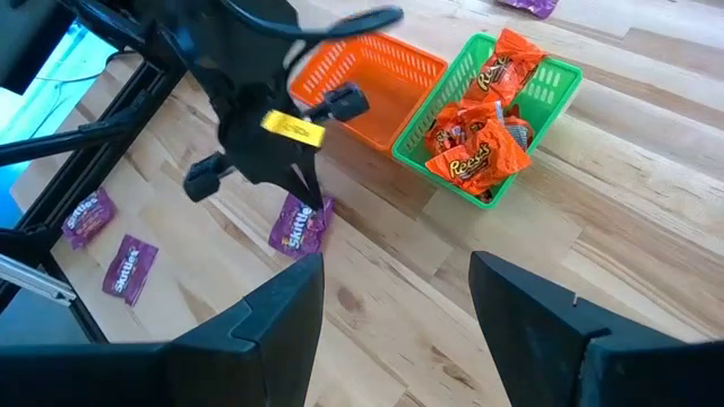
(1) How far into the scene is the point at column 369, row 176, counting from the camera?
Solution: 16.8 inches.
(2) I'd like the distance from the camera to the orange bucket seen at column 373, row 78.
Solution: 18.1 inches.
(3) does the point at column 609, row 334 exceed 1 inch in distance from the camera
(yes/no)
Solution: Yes.
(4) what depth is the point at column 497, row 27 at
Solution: 16.7 inches.
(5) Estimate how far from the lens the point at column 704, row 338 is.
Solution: 11.5 inches.
